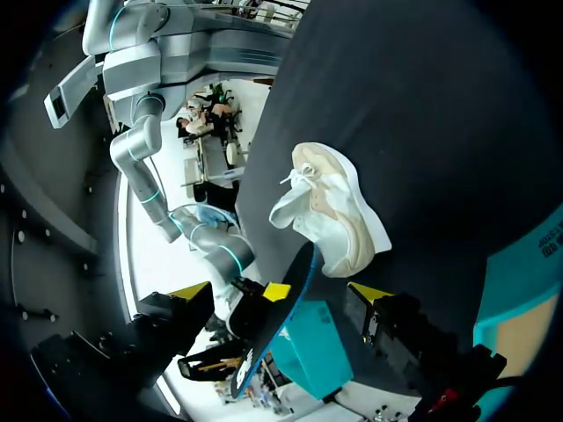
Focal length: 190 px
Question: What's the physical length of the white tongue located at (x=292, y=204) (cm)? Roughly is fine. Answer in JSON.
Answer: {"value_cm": 8}

